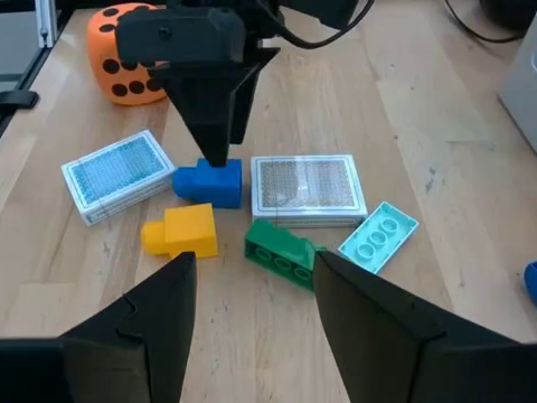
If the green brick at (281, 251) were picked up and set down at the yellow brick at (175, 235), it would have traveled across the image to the left.
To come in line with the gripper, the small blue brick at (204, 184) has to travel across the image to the right.
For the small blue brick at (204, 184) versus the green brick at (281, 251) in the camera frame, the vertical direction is up.
